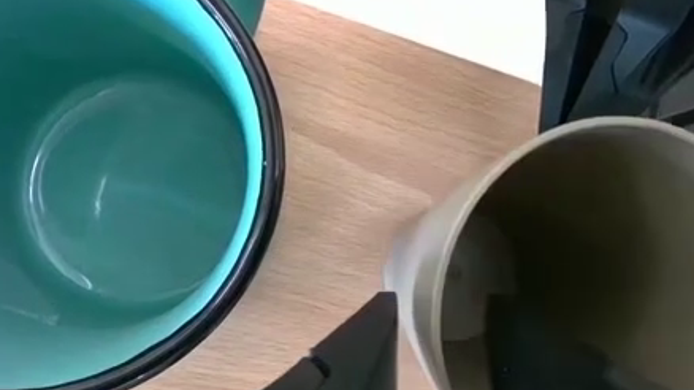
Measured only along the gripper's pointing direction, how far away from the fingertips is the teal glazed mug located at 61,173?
9.3 cm
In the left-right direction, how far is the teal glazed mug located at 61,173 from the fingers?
14.0 cm left
